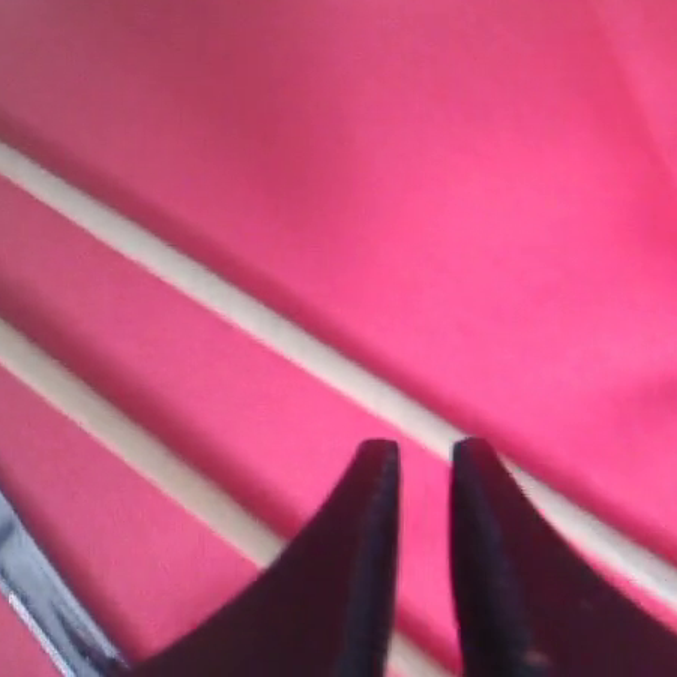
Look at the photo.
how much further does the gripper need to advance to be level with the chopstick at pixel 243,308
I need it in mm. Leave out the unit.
51

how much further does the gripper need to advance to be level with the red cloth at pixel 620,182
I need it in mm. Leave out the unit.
78

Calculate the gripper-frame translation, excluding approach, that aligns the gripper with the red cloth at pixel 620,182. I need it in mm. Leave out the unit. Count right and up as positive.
(48, 34)

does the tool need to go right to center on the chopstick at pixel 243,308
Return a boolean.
false

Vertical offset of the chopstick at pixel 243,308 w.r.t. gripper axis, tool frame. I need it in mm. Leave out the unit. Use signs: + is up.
12

